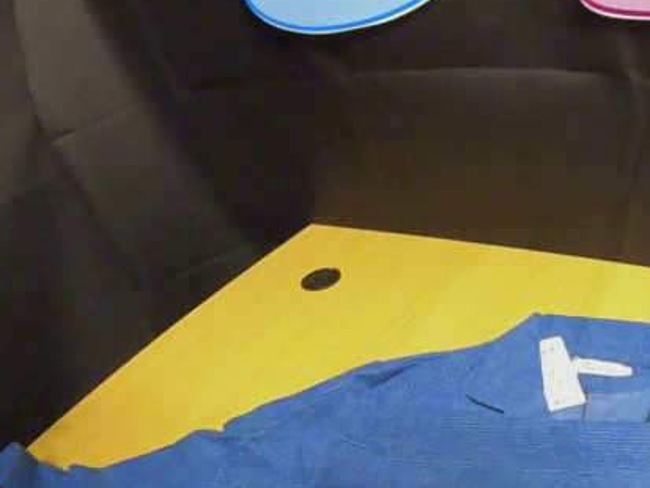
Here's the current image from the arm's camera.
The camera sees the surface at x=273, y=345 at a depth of 556 mm.
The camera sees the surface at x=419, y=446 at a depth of 359 mm.
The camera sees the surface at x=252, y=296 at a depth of 676 mm.
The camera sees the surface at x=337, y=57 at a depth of 571 mm.
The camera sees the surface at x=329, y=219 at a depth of 791 mm.
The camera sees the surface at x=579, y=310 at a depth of 464 mm.
